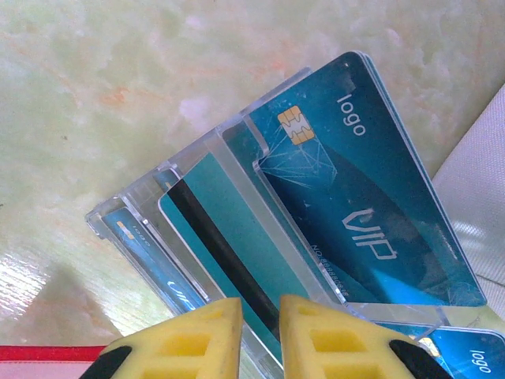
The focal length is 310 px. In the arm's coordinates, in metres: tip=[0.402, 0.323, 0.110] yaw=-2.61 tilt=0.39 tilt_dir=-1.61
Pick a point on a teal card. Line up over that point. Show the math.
Teal card: at (237, 237)
Going straight down, the gripper lands at: (225, 233)
Error right in the picture ≈ -0.005 m, after correcting for the viewing angle (in raw pixels, the point is right of the landing spot)
Error up in the picture ≈ 0.021 m
Picture right, in the arm's axes = (cos(yaw), sin(yaw)) = (cos(-2.61), sin(-2.61)) = (-0.862, -0.507)
Picture up, in the arm's axes = (-sin(yaw), cos(yaw)) = (0.507, -0.862)
Move = error right * picture right + error up * picture up = -0.005 * (-0.862, -0.507) + 0.021 * (0.507, -0.862) = (0.015, -0.016) m
Goal = tip + move = (0.402, 0.323) + (0.015, -0.016) = (0.417, 0.307) m
Distance to move = sqrt(0.015^2 + (-0.016)^2) = 0.022 m
Already lined up (within 0.02 m)? 0.022 >= 0.02, so no
